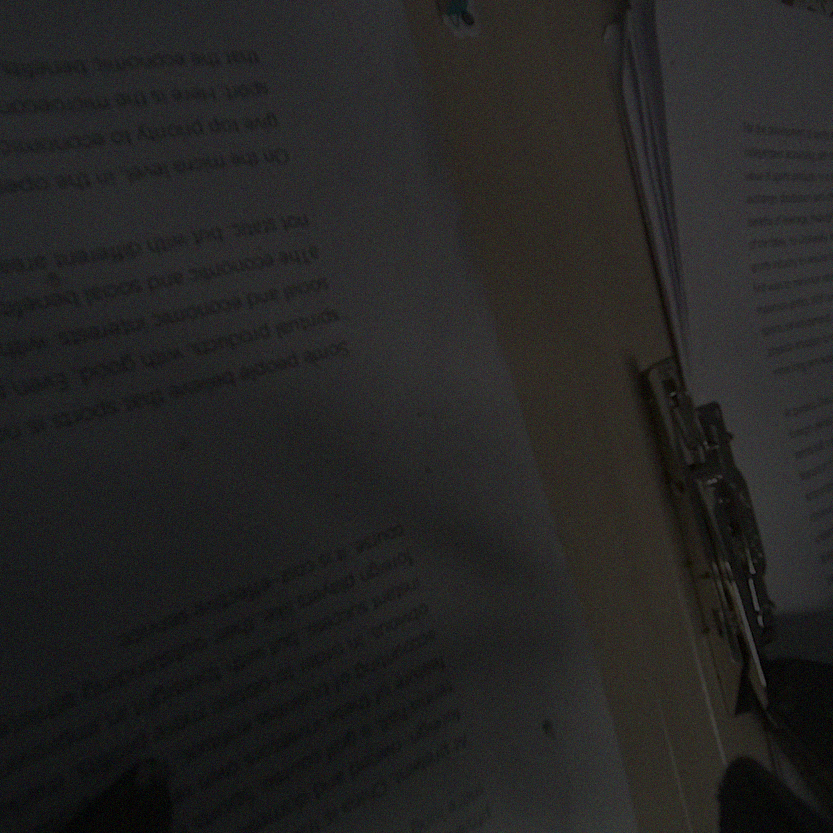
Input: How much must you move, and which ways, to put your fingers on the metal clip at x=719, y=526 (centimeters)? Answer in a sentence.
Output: That's 8.0cm right, 0.4cm up and 7.3cm forward.
